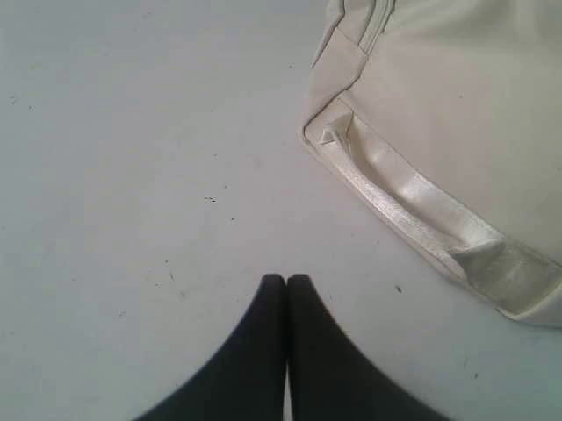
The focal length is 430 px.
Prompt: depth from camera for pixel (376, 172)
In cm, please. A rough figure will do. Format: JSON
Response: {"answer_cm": 29}

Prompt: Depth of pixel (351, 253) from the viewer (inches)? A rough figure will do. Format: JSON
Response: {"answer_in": 11}

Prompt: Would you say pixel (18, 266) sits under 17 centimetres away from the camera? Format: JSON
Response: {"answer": false}

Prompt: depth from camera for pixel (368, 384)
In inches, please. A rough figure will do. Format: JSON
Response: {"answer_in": 3}

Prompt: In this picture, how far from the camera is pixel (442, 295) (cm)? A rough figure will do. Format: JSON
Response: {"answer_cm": 25}

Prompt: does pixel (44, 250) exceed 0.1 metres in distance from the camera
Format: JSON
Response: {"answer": true}

